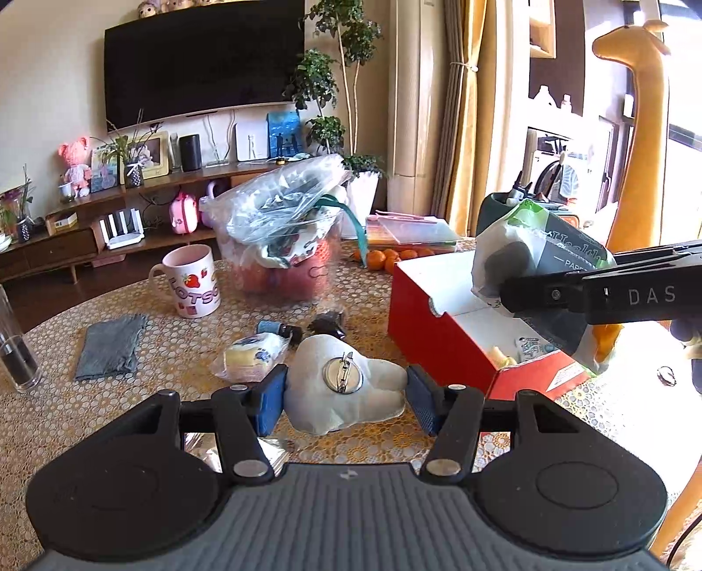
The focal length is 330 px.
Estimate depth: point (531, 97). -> 1.69 metres
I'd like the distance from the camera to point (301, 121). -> 1.78 metres
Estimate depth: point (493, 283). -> 0.16 metres
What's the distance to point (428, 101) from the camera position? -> 1.52 metres
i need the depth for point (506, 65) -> 1.26 metres
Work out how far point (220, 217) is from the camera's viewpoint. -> 0.44 metres
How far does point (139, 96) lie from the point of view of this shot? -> 1.34 metres
